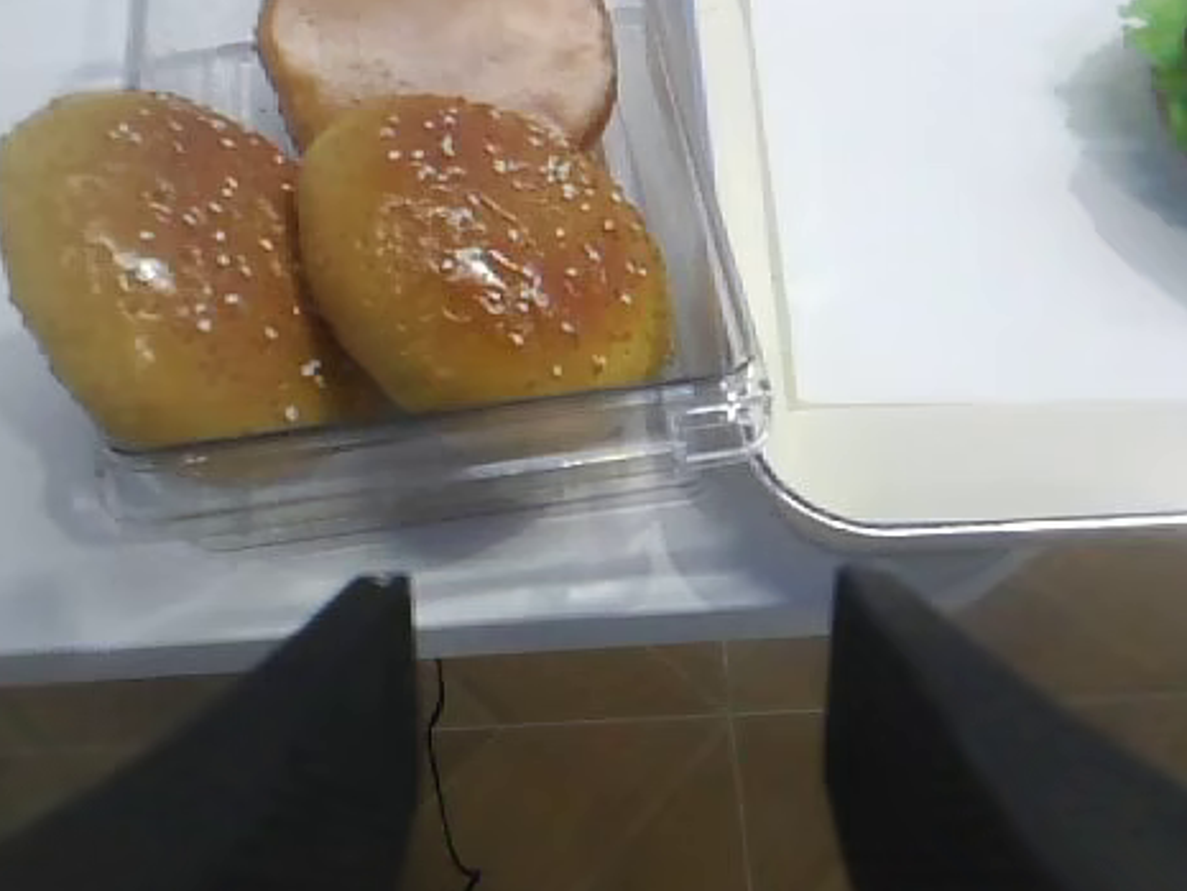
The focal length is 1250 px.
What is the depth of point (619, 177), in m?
0.325
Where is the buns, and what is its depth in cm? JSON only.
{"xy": [340, 248], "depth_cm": 25.2}
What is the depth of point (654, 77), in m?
0.348
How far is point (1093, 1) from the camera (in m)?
0.373
